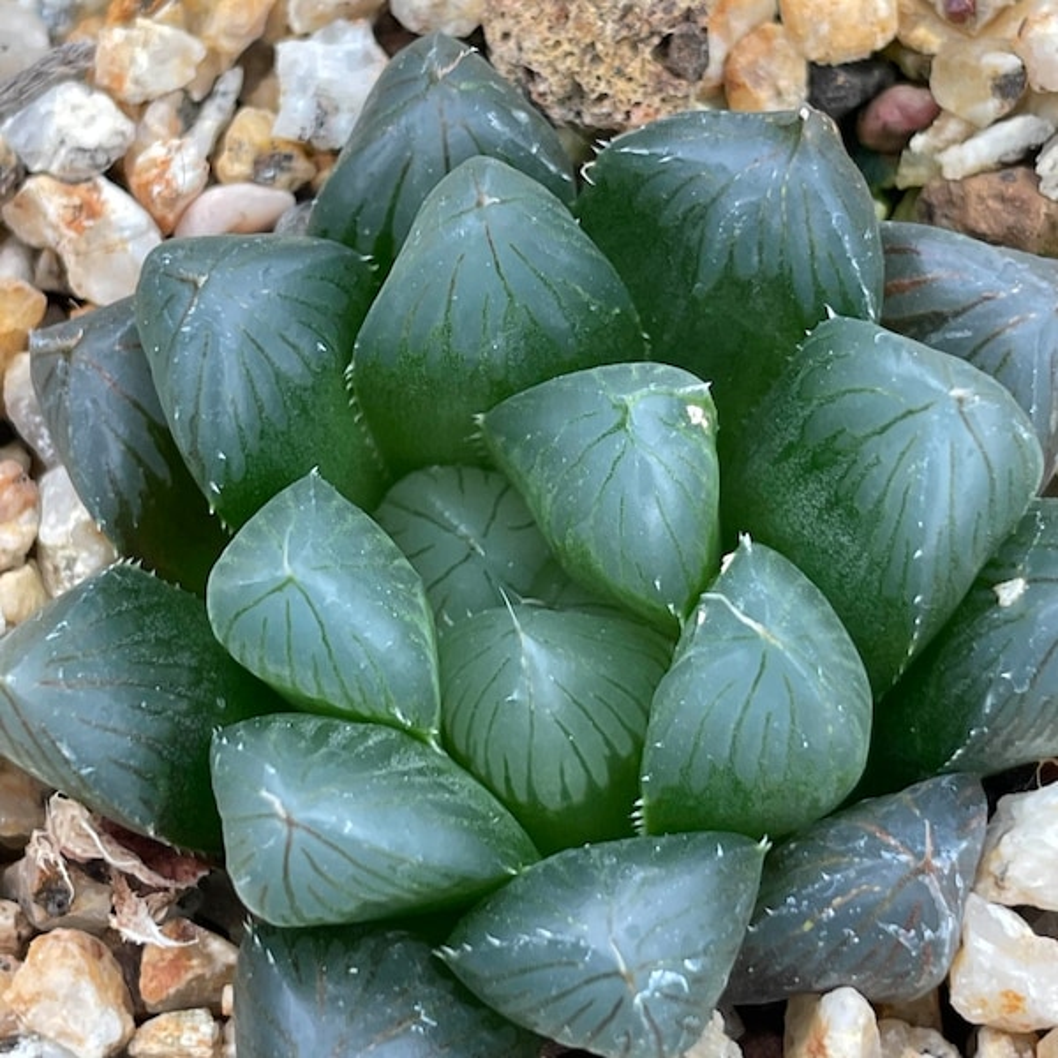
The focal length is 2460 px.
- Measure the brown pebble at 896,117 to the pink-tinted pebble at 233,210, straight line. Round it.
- 4 cm
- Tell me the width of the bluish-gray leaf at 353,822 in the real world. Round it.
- 1 cm
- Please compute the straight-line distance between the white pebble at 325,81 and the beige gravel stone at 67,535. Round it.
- 3 cm
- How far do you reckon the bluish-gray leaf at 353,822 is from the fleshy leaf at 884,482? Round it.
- 3 cm
